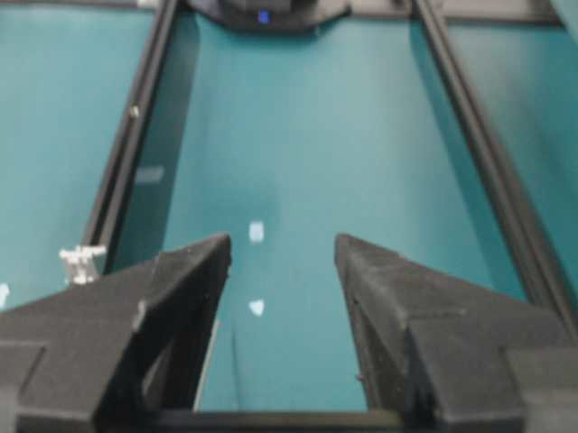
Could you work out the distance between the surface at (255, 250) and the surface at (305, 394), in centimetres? 12 centimetres.
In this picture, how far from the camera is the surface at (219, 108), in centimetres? 57 centimetres.
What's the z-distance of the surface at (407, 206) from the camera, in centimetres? 49 centimetres.
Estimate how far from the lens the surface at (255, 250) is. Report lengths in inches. 18 inches.
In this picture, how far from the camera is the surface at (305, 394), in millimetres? 365 millimetres.
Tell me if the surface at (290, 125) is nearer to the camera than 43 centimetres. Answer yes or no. No.
